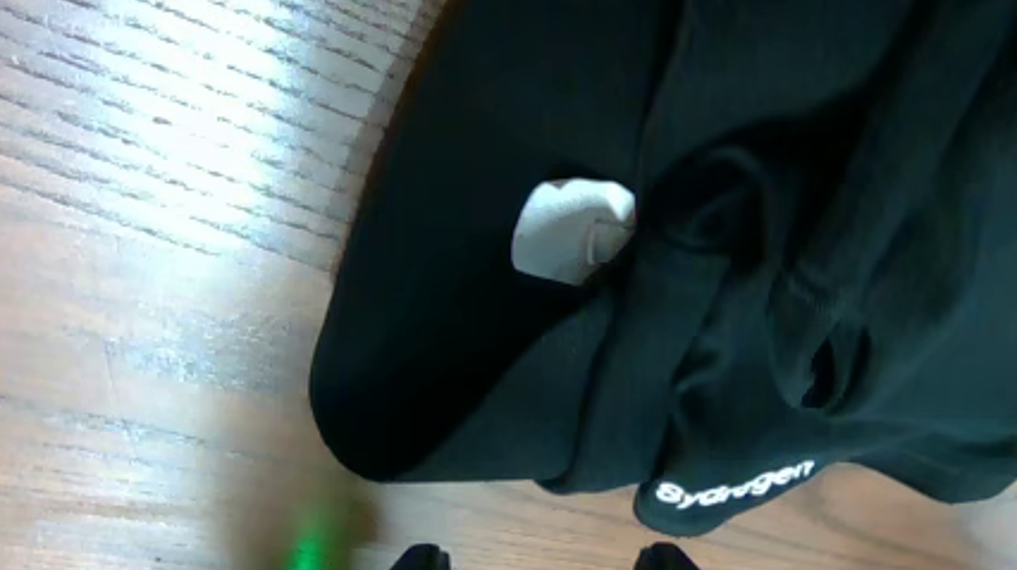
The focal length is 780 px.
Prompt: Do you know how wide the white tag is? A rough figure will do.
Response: 1 inch.

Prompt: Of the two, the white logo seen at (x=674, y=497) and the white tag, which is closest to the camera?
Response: The white tag.

